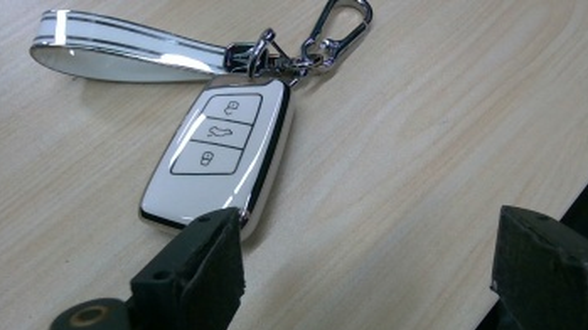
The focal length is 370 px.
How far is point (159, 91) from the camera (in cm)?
15.1
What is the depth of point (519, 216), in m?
0.09
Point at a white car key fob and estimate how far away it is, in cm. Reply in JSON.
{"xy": [214, 172], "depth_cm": 12.1}
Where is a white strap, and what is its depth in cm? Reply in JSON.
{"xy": [91, 46], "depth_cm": 13.4}
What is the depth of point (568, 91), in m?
0.15
